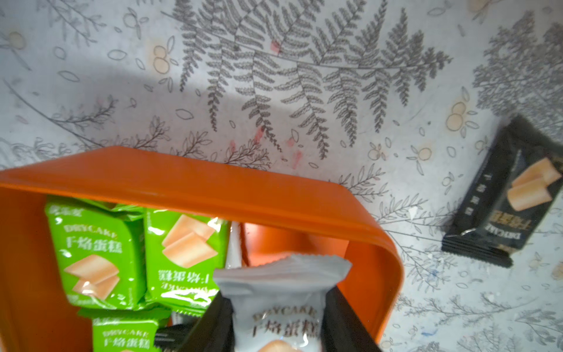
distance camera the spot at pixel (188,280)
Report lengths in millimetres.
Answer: I'd estimate 116 mm.
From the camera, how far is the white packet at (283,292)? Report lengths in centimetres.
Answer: Looks like 7.5 cm.
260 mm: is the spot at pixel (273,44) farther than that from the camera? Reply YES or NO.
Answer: NO
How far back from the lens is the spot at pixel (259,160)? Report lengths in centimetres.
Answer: Approximately 13.0 cm.
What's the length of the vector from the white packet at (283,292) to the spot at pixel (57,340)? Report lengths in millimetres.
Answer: 153 mm or so.
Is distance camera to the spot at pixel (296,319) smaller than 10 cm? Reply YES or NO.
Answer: YES
